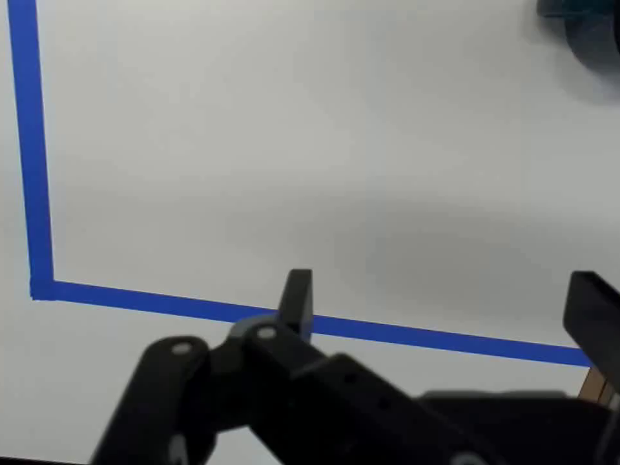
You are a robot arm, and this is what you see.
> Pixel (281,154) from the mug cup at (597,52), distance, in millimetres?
285 millimetres
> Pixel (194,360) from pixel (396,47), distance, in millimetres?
379 millimetres
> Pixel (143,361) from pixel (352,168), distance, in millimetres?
372 millimetres
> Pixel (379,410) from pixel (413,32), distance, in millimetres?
395 millimetres
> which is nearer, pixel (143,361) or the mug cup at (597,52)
pixel (143,361)
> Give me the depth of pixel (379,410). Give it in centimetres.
8.2 centimetres
